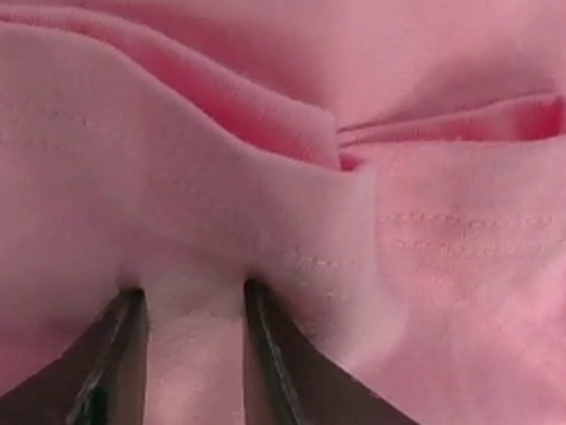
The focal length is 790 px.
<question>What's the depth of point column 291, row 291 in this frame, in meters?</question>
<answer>0.146 m.</answer>
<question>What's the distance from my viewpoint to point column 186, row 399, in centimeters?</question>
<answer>15.4 cm.</answer>
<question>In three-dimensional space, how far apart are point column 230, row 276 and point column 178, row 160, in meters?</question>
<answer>0.025 m.</answer>
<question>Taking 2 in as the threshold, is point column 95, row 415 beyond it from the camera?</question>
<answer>Yes.</answer>
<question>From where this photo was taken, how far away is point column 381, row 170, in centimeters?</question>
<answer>15.0 cm.</answer>
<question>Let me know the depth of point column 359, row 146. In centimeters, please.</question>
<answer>14.8 cm.</answer>
